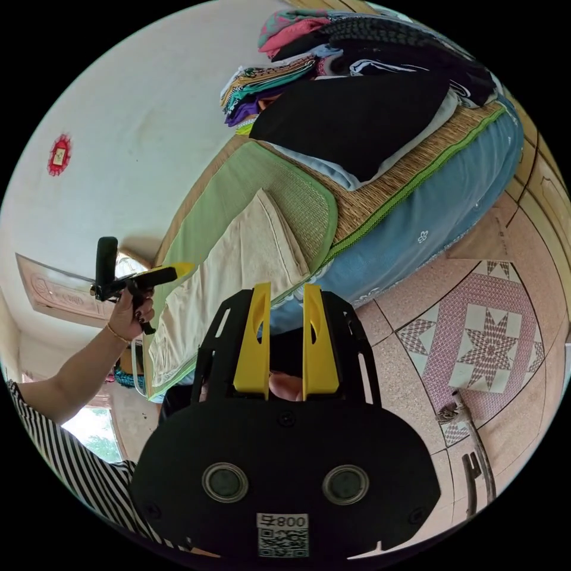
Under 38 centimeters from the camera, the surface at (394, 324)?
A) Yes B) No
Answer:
B)
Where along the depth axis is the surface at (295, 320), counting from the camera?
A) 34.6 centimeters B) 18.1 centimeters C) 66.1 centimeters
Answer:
A)
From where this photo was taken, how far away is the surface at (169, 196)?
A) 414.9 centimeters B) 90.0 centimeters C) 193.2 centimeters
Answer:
B)
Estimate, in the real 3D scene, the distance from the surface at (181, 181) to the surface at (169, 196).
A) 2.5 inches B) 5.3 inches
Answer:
B)
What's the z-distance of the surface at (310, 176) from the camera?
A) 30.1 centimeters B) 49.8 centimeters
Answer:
A)
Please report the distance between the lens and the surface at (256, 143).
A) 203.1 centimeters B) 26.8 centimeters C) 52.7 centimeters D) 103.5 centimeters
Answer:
C)
